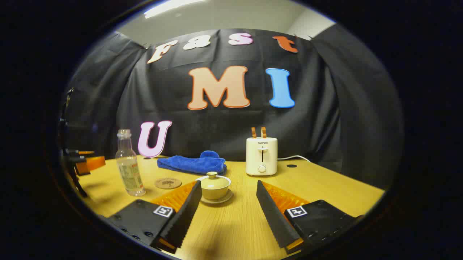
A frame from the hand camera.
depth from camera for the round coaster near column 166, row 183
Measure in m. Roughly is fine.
That's 0.32 m.
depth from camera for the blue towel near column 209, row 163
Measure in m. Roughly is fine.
That's 0.49 m.
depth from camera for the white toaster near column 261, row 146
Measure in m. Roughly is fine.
That's 0.43 m.
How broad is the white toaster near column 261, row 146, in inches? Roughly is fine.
5 in wide.
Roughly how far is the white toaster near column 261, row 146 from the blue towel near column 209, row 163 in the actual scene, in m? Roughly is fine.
It comes to 0.24 m.
